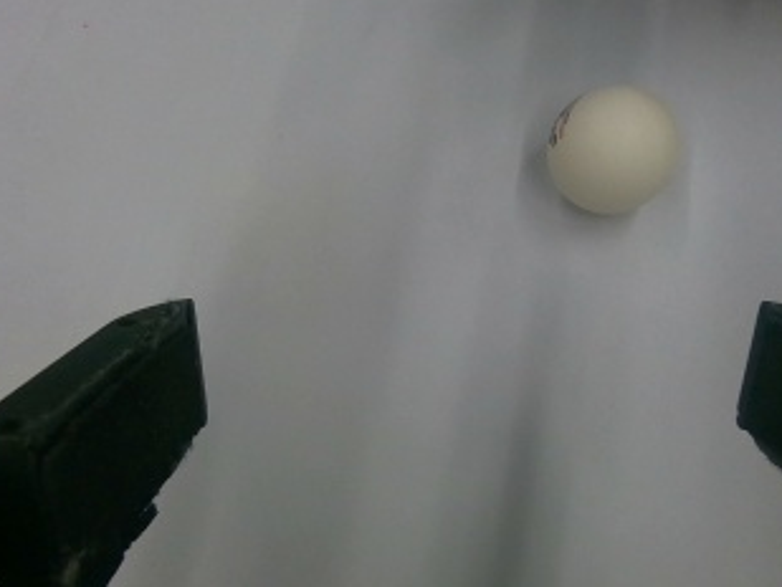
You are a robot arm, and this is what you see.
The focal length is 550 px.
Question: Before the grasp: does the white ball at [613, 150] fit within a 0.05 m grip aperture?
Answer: yes

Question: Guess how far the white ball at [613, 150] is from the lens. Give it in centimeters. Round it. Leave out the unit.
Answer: 16

